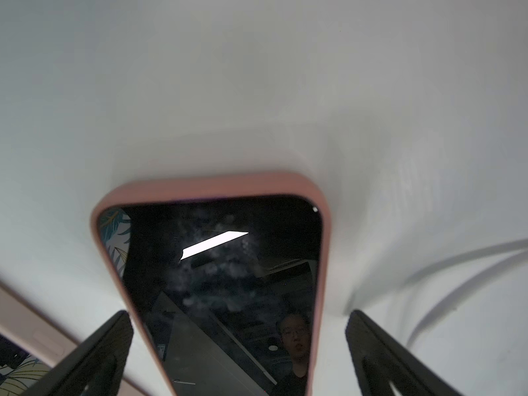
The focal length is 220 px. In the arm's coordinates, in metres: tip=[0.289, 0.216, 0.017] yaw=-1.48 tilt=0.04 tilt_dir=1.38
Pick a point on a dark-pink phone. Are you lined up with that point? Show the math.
Dark-pink phone: at (220, 274)
Going straight down, the gripper lands at: (239, 321)
Offset right in the image ≈ -0.008 m
Offset up in the image ≈ 0.027 m
Image right, in the arm's axes = (cos(yaw), sin(yaw)) = (cos(-1.48), sin(-1.48)) = (0.091, -0.996)
Image up, in the arm's axes = (-sin(yaw), cos(yaw)) = (0.996, 0.091)
Move = offset right * image right + offset up * image up = -0.008 * (0.091, -0.996) + 0.027 * (0.996, 0.091) = (0.026, 0.010) m
New position = tip + move = (0.289, 0.216) + (0.026, 0.010) = (0.315, 0.226) m
Distance to move = sqrt(0.026^2 + 0.010^2) = 0.028 m
Lined up (within 0.02 m)? 0.028 >= 0.02, so no
